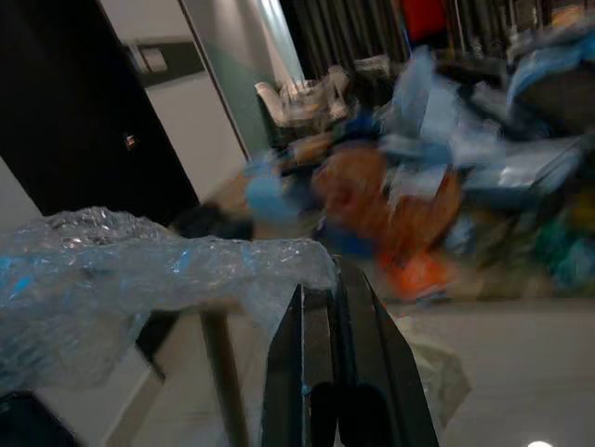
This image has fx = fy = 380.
Q1. Estimate the camera's range to the point at <428, 413>. Give it in meters.
A1. 0.064

Q2. How much distance lies between the point at <380, 244> and the point at <428, 413>, point to point (meters)?
A2. 0.266

Q3. Estimate the distance from the camera to the point at <450, 217>. Give it in meters.
A3. 0.313

Q4. Estimate the camera's range to the point at <241, 286>. Give it in meters.
A4. 0.110

